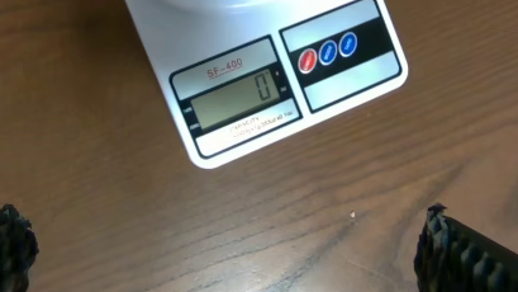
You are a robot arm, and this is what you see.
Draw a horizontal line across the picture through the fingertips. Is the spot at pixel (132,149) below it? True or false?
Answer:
false
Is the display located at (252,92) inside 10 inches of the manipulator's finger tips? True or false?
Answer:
true
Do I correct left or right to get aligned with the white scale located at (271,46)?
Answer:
right
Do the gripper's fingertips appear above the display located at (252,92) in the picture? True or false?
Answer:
false
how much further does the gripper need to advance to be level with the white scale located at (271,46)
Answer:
about 169 millimeters
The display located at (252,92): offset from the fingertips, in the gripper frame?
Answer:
15 millimeters to the right, 37 millimeters down, 154 millimeters forward
